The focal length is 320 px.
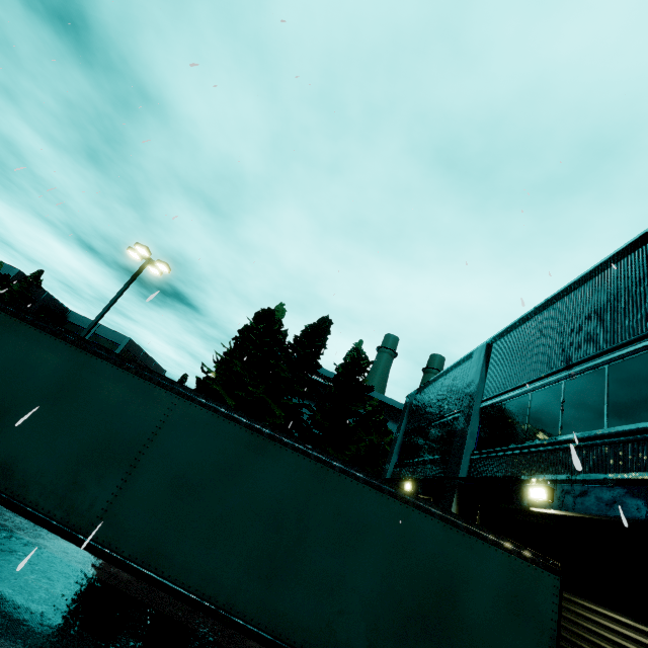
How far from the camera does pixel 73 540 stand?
4.65 meters

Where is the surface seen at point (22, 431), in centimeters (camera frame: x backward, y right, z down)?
(-520, -483, 173)

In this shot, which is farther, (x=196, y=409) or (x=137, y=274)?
(x=137, y=274)

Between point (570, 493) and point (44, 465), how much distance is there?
9.11m

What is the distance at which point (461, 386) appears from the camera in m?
13.2

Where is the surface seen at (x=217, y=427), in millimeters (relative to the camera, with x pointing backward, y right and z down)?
(-5535, -1825, 1773)

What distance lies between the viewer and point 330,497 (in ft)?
17.3

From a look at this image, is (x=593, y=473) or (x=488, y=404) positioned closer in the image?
(x=593, y=473)

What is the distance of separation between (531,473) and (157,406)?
7.99m

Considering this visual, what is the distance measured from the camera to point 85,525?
4.76 metres

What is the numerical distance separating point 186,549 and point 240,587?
3.13 ft

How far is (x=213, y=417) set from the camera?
220 inches

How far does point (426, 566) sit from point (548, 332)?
7014 millimetres

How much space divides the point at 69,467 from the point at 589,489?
8.76 meters

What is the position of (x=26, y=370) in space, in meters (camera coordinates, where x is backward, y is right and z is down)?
(-5.61, -5.14, 0.80)

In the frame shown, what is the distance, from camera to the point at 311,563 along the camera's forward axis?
4.86 m

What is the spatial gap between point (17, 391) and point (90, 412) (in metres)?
1.29

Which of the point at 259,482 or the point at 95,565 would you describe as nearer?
the point at 259,482

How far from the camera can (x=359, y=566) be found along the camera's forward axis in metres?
4.91

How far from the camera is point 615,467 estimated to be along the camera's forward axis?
5.48 m

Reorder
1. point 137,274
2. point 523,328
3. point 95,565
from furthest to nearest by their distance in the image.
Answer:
point 137,274, point 523,328, point 95,565

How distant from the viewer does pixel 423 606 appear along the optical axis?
188 inches

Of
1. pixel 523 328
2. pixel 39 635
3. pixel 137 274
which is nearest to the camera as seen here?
pixel 39 635
